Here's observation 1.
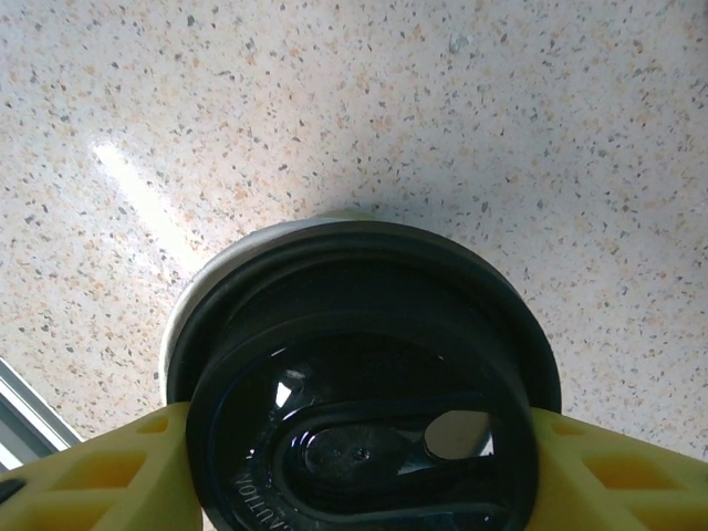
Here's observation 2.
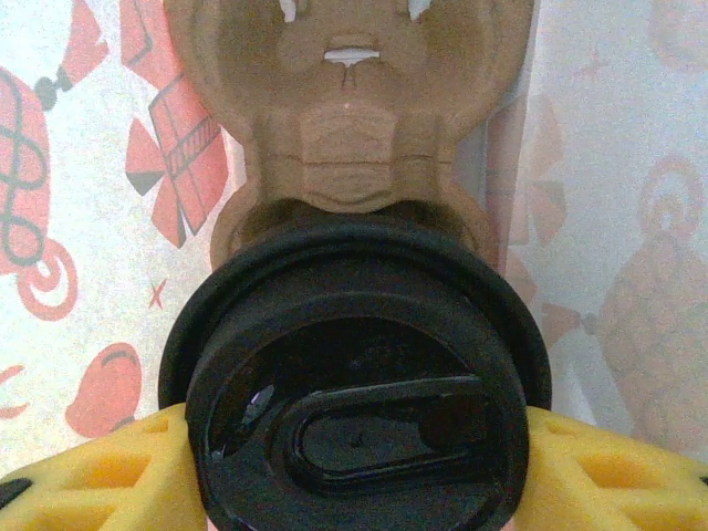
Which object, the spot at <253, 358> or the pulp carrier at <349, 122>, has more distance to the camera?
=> the pulp carrier at <349, 122>
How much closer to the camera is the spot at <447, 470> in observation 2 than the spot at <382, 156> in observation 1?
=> 0.121 m
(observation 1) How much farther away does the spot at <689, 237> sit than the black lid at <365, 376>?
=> ~0.128 m
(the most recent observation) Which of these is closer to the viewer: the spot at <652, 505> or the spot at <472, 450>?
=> the spot at <652, 505>
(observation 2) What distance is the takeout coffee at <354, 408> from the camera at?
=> ~0.078 m
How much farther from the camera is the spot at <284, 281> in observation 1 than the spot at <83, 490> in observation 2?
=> 0.027 m
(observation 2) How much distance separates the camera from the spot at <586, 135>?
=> ~0.099 m
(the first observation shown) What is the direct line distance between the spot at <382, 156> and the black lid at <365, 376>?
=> ~0.142 m
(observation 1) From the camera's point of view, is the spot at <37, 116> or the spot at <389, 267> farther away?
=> the spot at <37, 116>
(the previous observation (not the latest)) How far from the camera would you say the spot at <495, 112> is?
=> ~0.195 m
